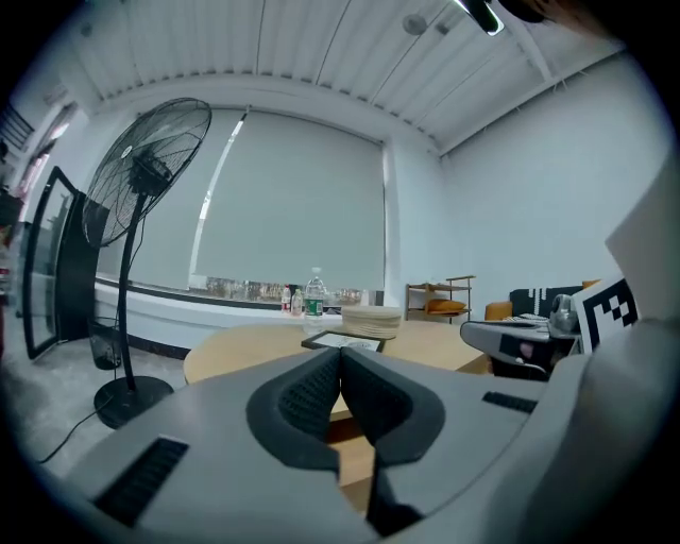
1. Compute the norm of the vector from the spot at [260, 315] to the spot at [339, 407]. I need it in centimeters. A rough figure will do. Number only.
118
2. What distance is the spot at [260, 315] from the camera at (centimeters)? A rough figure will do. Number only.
116
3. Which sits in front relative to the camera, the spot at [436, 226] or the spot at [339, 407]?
spot at [339, 407]
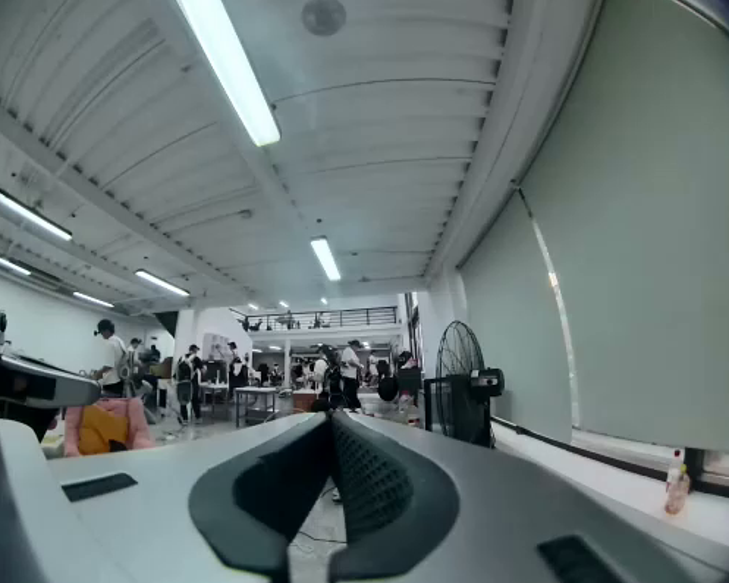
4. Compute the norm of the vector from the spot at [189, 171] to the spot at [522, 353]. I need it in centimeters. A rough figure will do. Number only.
387
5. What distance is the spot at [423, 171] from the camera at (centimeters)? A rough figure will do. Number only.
220
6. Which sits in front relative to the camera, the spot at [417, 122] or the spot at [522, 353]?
spot at [417, 122]
